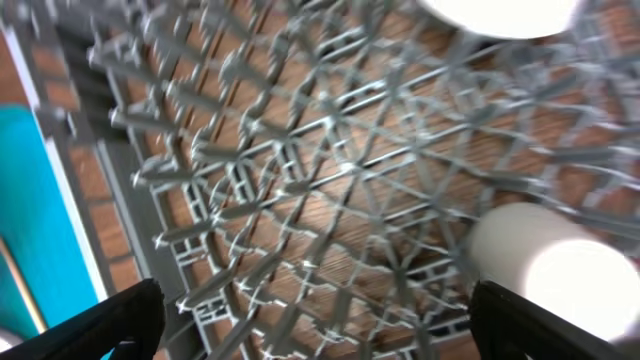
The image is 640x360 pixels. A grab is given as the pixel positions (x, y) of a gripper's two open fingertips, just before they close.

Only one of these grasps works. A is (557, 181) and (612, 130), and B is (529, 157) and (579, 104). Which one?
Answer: A

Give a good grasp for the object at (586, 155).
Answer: [[551, 145], [619, 165]]

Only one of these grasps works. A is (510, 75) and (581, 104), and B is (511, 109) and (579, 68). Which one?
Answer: B

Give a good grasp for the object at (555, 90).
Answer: [[517, 111], [576, 72]]

